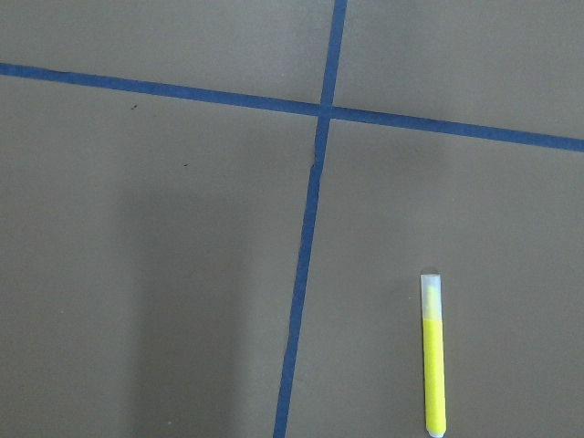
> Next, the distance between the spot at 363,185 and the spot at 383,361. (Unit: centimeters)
14.9 cm
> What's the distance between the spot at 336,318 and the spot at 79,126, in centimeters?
27.1 cm
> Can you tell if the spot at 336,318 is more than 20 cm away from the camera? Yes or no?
yes
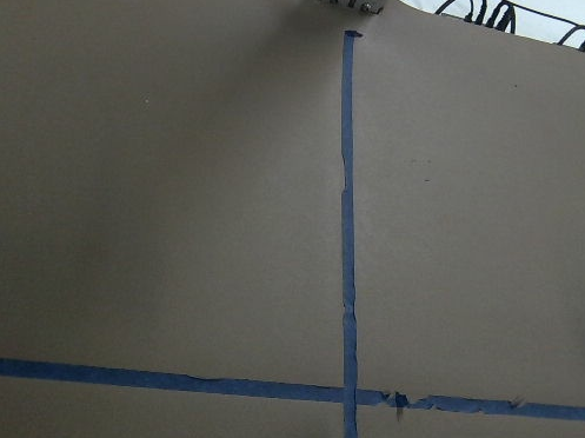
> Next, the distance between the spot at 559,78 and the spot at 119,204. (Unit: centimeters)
47.7 cm
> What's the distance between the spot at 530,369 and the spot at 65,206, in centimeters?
36.6 cm
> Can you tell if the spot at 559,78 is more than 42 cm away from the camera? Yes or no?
yes
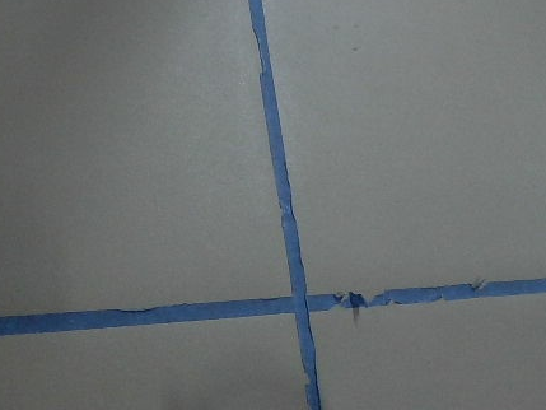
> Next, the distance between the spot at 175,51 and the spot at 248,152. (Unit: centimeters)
8.6 cm
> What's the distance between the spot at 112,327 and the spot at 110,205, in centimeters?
7.2 cm
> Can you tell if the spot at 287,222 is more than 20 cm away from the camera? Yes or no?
yes
